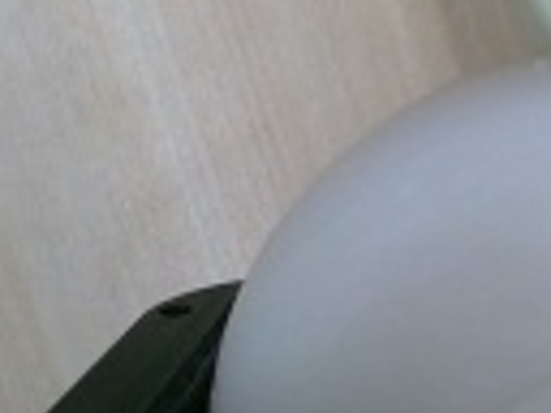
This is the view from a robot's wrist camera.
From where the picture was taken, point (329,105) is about 0.167 m away.
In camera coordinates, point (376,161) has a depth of 0.070 m.
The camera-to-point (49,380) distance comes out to 0.183 m.
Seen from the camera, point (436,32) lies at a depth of 0.161 m.
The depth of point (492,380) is 0.063 m.
